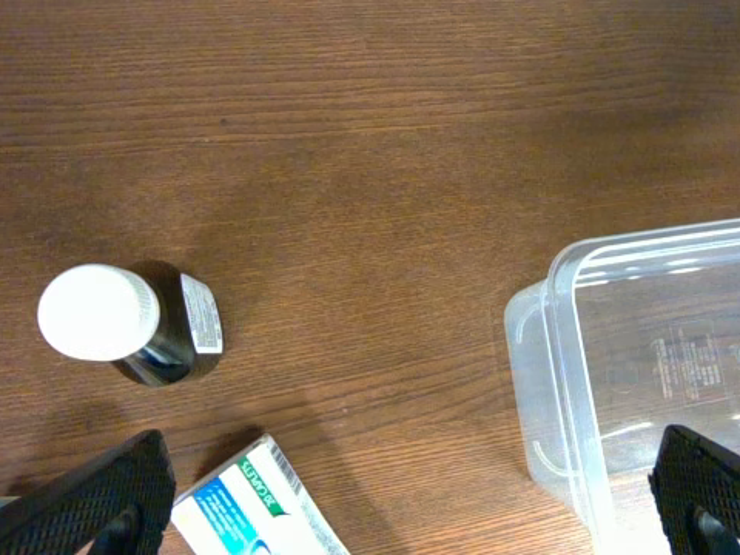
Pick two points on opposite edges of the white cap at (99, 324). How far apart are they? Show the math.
Real span ≈ 3.0 cm
Edges: (99, 265), (99, 359)
Apparent span = 359 - 265 = 94 px
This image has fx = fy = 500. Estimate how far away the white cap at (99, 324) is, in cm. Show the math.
Distance from the camera = focal length * real span / apparent span = 500 * 3.0 / 94 = 16.0 cm
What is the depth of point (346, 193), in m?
0.285
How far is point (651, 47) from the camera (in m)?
0.332
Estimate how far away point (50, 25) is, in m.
0.274
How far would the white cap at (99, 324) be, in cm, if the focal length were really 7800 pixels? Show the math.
Distance from the camera = focal length * real span / apparent span = 7800 * 3.0 / 94 = 248.9 cm
